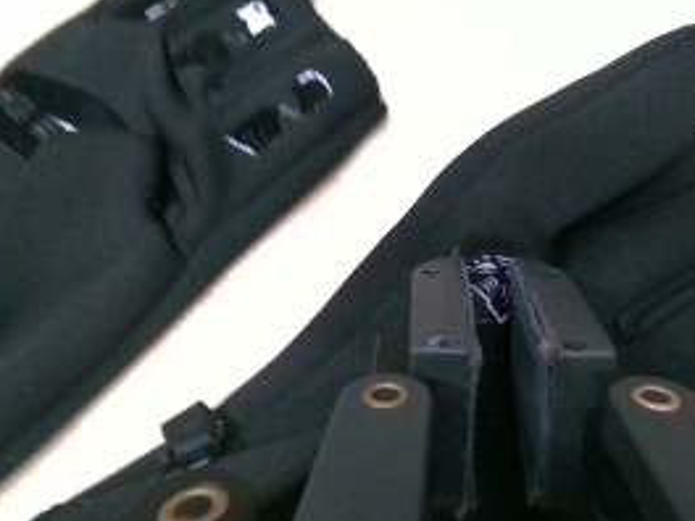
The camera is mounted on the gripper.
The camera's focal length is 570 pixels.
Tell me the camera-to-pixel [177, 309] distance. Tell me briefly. Measured from the camera, pixel [177, 309] is 15.2 cm away.
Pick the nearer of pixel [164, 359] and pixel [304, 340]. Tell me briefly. The nearer to the camera, of pixel [164, 359] and pixel [304, 340], is pixel [304, 340].
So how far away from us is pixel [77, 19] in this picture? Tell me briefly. In this image, the depth of pixel [77, 19] is roughly 18.3 cm.
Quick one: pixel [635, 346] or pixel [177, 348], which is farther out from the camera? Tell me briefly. Between pixel [177, 348] and pixel [635, 346], the one lying at greater depth is pixel [177, 348].
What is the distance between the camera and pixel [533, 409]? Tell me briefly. Looking through the camera, pixel [533, 409] is about 7.7 cm away.
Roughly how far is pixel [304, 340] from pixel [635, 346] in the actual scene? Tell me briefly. The distance separating pixel [304, 340] and pixel [635, 346] is roughly 6.9 cm.
